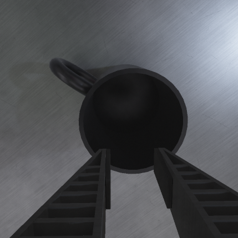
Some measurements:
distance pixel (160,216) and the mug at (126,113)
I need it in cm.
12.2 cm.
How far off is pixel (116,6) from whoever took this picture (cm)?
23.8 cm.
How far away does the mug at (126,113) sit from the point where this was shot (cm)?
25.7 cm.
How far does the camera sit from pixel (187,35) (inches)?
9.7 in.
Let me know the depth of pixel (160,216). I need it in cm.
28.8 cm.
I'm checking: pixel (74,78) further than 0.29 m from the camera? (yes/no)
No.
